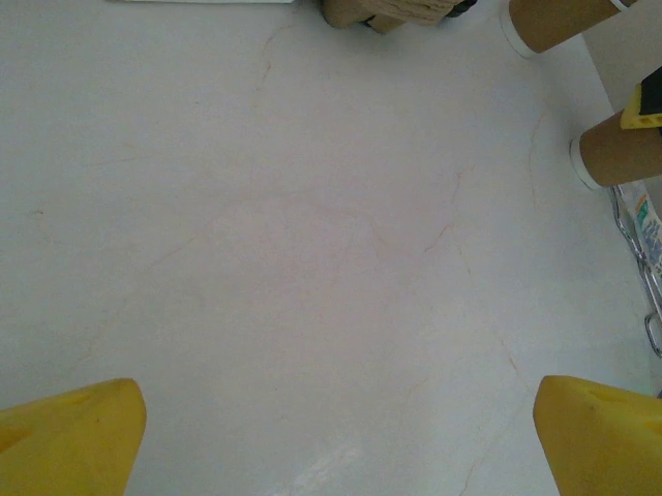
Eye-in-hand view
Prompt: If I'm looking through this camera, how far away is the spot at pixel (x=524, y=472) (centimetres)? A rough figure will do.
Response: 27

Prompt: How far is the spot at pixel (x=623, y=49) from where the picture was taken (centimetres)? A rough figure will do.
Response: 60

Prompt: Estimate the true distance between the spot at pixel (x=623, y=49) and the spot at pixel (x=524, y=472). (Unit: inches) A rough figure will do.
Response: 25

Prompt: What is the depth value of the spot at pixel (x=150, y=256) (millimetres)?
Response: 171

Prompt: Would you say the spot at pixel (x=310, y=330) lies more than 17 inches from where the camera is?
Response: No.

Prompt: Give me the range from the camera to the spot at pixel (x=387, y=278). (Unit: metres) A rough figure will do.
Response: 0.24

